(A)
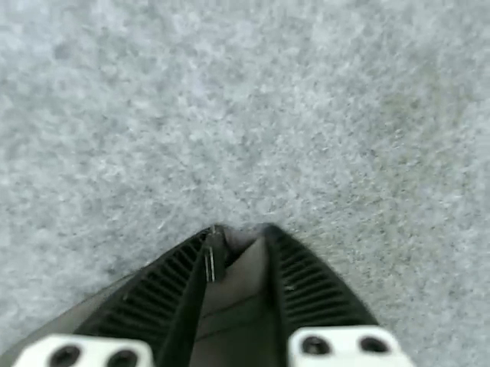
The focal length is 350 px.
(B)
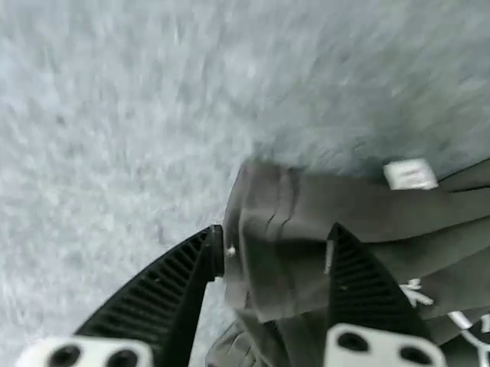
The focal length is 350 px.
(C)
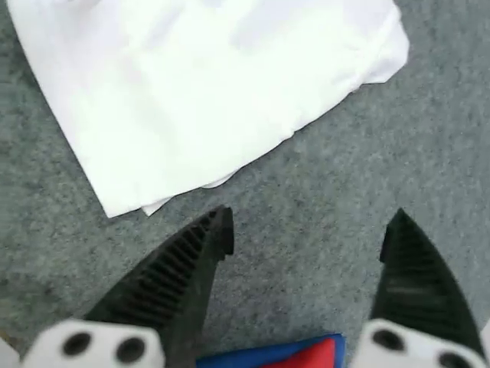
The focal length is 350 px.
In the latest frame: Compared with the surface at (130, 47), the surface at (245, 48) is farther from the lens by 3.2 cm.
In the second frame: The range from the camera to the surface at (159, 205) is 17.1 cm.
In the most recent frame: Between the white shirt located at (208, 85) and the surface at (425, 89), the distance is 20.5 cm.
